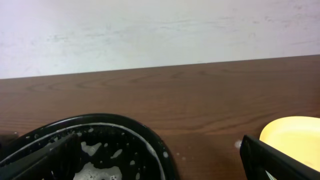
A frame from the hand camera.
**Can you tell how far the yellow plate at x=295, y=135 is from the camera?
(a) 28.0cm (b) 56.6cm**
a

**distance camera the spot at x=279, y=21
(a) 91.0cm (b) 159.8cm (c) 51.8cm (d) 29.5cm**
c

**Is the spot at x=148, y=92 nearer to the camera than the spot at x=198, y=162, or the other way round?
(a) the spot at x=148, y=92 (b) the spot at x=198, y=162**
b

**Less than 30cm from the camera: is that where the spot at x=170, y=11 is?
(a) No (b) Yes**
a

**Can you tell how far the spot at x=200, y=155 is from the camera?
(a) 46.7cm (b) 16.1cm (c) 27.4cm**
c

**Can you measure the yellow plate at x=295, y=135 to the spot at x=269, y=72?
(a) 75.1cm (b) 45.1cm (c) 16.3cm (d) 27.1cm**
d

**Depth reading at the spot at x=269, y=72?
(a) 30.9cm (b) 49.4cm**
b

